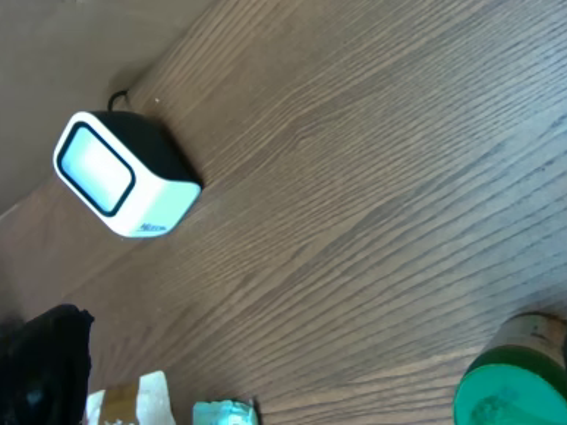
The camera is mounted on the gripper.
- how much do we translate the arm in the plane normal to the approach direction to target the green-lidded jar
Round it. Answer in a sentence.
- To aim the arm at the green-lidded jar, jog it 9 centimeters to the right and 14 centimeters down.
